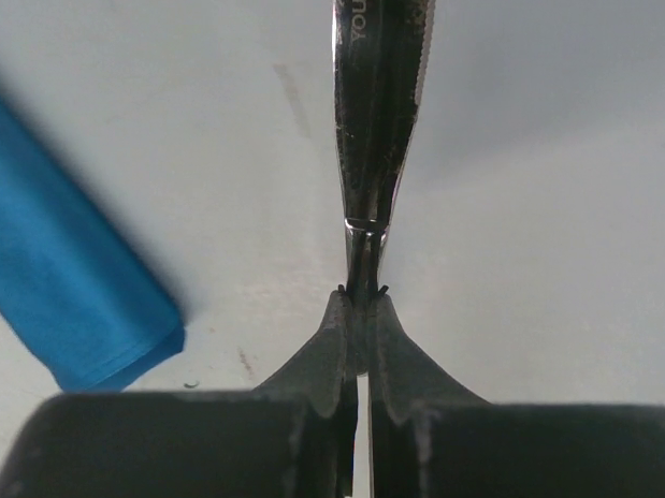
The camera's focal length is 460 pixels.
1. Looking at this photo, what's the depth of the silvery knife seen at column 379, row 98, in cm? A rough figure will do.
9
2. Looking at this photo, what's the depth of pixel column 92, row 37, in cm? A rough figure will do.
17
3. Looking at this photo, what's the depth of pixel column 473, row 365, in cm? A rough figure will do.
20
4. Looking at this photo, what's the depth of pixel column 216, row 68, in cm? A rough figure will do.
16
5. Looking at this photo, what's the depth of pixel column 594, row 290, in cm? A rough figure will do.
16
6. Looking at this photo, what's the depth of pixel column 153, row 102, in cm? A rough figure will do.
18
